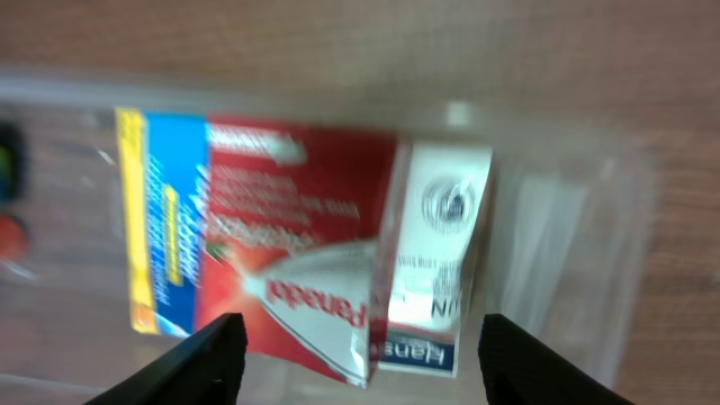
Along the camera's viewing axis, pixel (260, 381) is 0.230 m out.
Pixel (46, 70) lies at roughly 0.201 m from the camera.
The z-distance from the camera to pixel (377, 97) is 0.187 m.
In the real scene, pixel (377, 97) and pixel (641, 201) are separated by 0.146 m, point to point.
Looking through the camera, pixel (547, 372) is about 0.063 m away.
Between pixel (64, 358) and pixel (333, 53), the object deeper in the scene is pixel (64, 358).
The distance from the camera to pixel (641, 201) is 0.185 m.
